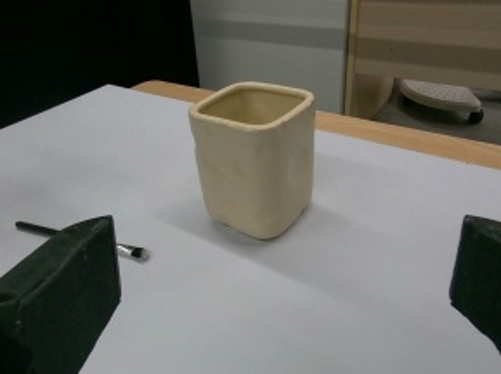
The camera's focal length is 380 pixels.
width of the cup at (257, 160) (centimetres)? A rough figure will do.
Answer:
9
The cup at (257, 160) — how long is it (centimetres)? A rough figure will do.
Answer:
13
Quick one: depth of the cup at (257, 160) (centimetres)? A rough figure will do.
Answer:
27
